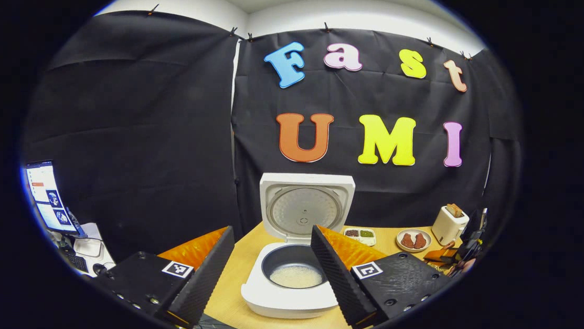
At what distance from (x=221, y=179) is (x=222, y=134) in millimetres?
305

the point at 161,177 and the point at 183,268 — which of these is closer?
the point at 183,268

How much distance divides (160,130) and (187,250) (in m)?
0.786

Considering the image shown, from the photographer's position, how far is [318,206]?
0.410 m

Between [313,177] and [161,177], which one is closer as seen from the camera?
[313,177]

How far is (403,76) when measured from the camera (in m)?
0.665

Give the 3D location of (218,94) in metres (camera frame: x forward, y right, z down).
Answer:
(0.822, -0.420, -0.459)

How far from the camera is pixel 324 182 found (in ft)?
1.223

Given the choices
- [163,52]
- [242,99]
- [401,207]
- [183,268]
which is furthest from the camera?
[242,99]

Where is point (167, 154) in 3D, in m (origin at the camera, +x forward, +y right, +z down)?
(0.646, -0.602, -0.046)

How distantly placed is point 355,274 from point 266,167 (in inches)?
36.04

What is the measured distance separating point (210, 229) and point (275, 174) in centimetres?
81.0

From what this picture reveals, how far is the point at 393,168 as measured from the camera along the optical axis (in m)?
0.780

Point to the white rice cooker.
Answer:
(280,297)

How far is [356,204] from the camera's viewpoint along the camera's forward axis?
84.7 centimetres

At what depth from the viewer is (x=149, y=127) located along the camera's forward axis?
54.3 cm

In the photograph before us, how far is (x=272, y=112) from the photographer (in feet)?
3.025

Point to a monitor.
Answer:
(46, 199)

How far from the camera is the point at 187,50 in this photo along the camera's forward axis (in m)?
0.569
